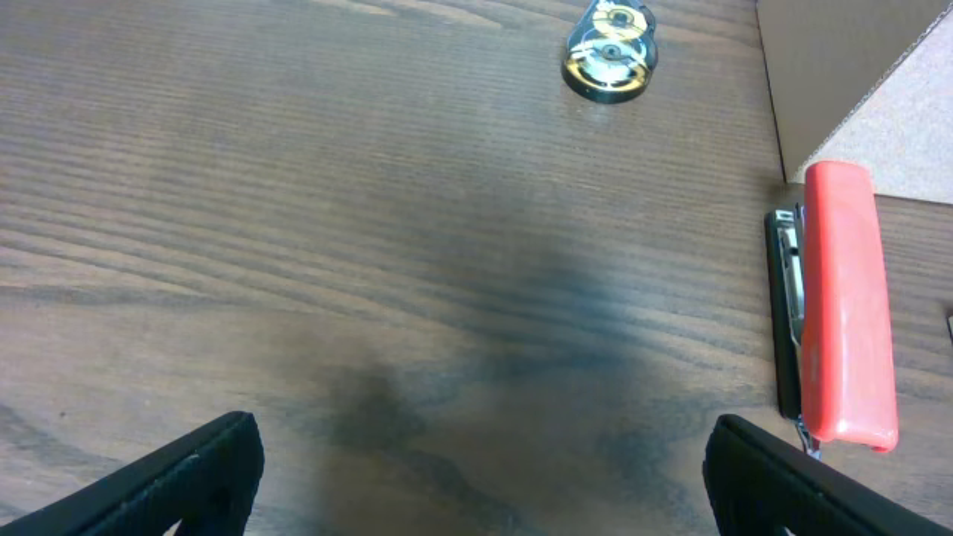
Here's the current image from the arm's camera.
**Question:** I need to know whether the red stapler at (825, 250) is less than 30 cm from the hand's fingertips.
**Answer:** Yes

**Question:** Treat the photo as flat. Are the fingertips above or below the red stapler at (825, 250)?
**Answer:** Below

